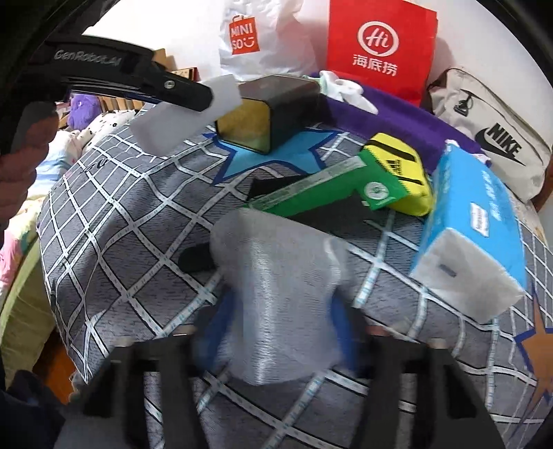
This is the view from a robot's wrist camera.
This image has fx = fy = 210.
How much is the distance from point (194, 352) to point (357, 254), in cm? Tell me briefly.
Roughly 11.5 centimeters.
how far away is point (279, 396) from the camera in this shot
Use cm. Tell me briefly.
Somewhere near 8.9 centimeters.
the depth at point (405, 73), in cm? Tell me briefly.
Maybe 27.8 centimeters.
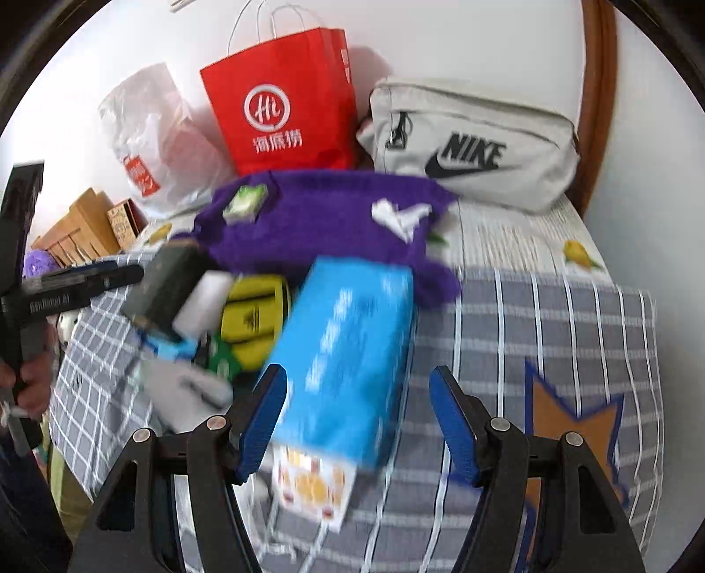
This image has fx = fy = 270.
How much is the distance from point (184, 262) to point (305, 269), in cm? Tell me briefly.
Roughly 15.6 centimeters.
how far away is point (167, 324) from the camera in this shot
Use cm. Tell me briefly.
Somewhere near 25.3 centimeters.
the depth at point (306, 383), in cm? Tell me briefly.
Maybe 16.9 centimeters.
